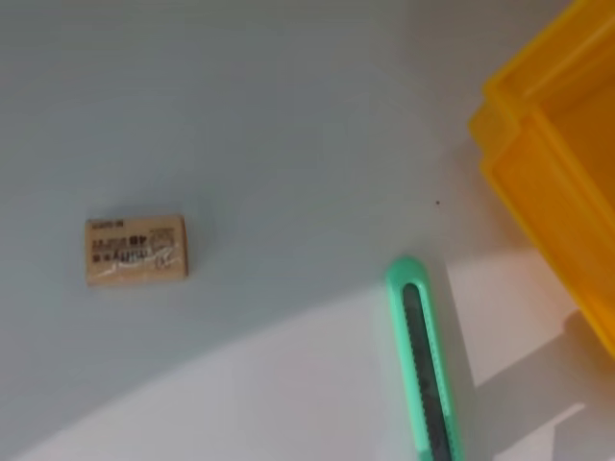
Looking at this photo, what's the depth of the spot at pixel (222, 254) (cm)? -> roughly 20.7 centimetres
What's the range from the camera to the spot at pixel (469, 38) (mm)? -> roughly 234 millimetres
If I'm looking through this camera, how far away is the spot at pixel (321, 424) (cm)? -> roughly 19.8 centimetres
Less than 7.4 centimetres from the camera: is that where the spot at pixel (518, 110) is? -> no
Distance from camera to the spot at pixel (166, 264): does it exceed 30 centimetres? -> no
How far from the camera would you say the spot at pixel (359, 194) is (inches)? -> roughly 8.5 inches
